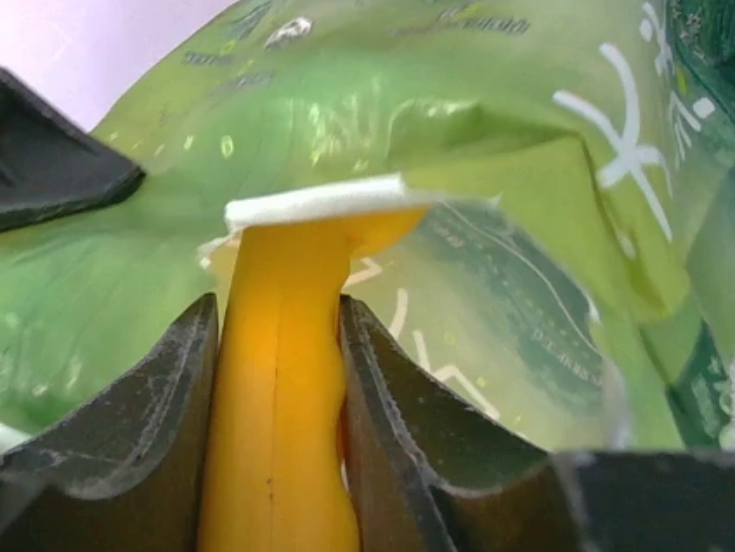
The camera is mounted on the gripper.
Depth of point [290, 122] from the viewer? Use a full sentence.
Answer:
As far as I can tell, point [290, 122] is 15.9 centimeters from the camera.
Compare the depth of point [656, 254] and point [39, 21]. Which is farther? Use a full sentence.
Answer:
Of point [656, 254] and point [39, 21], the one farther from the camera is point [39, 21].
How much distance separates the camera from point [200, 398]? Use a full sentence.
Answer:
From the viewpoint of this photo, point [200, 398] is 10.1 centimeters away.
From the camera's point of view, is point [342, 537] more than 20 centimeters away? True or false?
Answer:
false
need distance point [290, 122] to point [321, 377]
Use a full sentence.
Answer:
The distance separating point [290, 122] and point [321, 377] is roughly 6.8 centimeters.
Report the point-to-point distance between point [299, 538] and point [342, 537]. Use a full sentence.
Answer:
Point [299, 538] and point [342, 537] sit about 0.6 centimeters from each other.
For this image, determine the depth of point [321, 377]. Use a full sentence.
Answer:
The distance between the camera and point [321, 377] comes out to 11.2 centimeters.
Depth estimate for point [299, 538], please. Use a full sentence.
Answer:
The depth at point [299, 538] is 9.3 centimeters.
